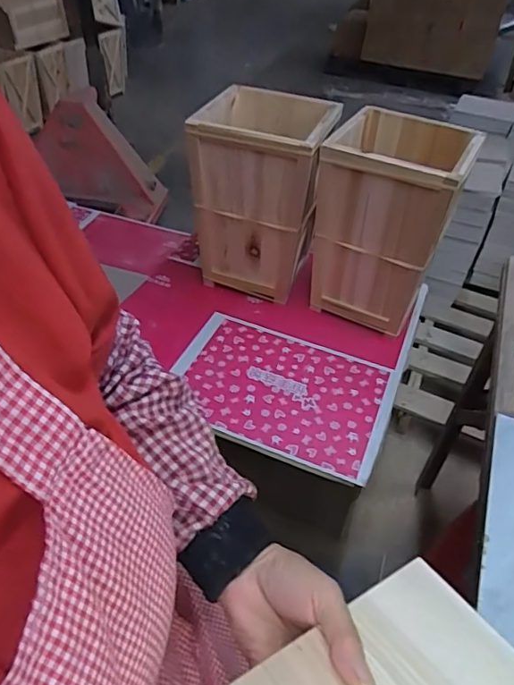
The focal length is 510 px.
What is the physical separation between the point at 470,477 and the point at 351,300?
64.2 centimetres

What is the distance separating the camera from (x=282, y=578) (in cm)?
36.3

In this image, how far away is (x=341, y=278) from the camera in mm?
1061

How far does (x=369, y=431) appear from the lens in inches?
36.41

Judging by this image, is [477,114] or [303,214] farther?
[477,114]

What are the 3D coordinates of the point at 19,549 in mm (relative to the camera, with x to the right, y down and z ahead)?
(-91, 79, 195)

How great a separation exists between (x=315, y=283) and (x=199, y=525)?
31.48 inches

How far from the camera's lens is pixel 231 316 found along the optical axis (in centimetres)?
112.3

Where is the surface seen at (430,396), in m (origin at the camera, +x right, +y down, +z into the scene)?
(0.490, 0.152, 1.432)

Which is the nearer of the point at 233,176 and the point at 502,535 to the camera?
the point at 502,535

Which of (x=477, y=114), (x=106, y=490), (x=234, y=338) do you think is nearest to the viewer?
(x=106, y=490)

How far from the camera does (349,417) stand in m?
0.940

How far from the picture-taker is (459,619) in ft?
1.235

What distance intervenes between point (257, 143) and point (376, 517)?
943mm

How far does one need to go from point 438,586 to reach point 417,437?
104.5 centimetres

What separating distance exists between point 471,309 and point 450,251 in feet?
0.878

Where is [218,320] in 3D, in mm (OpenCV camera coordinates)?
(-84, -48, 1113)

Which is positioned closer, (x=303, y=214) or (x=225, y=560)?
(x=225, y=560)

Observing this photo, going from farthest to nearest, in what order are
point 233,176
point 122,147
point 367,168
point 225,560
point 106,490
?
point 122,147 → point 233,176 → point 367,168 → point 225,560 → point 106,490

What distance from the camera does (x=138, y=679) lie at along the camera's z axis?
226 millimetres

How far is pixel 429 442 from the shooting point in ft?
4.551

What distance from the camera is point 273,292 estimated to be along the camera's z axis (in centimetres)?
113.9

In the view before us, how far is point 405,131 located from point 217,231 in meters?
0.449
